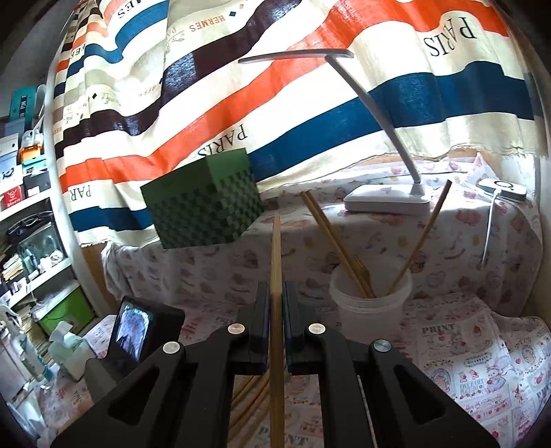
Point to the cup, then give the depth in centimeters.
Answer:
(369, 303), 18.6 centimeters

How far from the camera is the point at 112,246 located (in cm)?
49.1

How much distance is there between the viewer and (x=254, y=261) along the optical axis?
1.132 ft

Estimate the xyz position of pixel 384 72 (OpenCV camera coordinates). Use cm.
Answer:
(13.5, -19.8, 17.9)

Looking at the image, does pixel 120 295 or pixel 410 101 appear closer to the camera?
pixel 410 101

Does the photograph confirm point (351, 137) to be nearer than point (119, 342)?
No

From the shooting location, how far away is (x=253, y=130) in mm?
385

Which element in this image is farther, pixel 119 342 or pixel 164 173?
pixel 164 173

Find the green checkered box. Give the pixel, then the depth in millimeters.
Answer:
(206, 203), 298 millimeters

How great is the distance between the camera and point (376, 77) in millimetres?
200

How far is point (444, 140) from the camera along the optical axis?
18.0cm

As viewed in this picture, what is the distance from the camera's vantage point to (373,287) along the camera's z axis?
25.5 centimetres

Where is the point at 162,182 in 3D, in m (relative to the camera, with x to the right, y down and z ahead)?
(-0.187, -0.082, 0.307)

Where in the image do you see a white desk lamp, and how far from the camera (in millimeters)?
(385,200), 254 millimeters

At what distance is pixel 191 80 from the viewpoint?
11.72 inches

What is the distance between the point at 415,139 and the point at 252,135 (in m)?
0.299

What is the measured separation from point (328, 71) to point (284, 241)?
0.289 m

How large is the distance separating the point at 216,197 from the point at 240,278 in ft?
0.515

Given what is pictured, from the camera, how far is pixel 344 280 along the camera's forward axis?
0.248 m

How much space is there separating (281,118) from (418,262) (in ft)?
1.099
